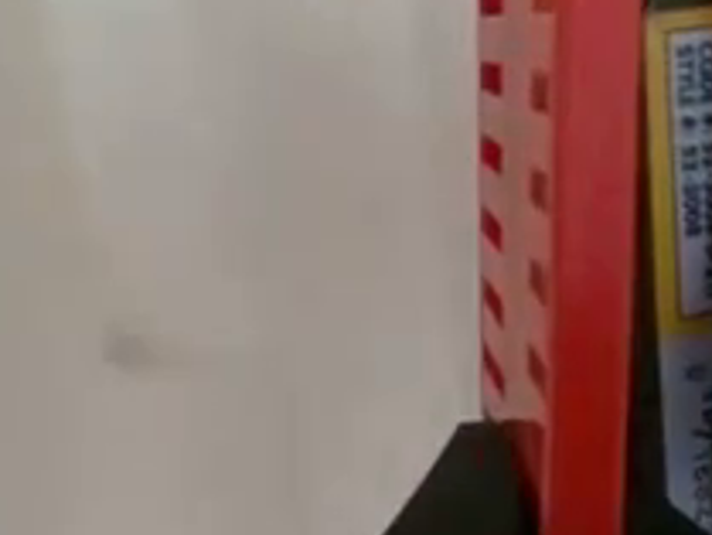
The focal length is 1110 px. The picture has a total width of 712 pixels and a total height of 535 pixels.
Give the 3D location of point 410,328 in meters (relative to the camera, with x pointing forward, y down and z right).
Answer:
(0.307, 0.017, 0.016)

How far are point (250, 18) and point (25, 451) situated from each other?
0.129 metres

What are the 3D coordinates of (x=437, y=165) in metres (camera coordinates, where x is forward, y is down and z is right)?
(0.303, -0.028, 0.023)

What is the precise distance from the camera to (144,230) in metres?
0.295

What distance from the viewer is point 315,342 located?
0.304 metres

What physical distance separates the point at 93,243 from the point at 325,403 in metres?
0.075

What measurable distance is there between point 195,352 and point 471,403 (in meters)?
0.078

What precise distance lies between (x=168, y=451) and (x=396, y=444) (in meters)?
0.063

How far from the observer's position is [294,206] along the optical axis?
29.9cm

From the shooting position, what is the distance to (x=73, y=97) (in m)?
0.288

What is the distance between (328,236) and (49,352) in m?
0.079

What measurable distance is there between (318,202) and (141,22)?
65 mm

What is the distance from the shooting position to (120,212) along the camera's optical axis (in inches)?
11.55

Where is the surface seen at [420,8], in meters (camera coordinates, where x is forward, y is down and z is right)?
(0.297, -0.069, 0.018)

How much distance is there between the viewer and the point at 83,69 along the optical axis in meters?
0.288

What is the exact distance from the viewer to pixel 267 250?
30.0 cm

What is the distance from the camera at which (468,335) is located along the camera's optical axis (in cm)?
30.9

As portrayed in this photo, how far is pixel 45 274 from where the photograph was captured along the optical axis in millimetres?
293
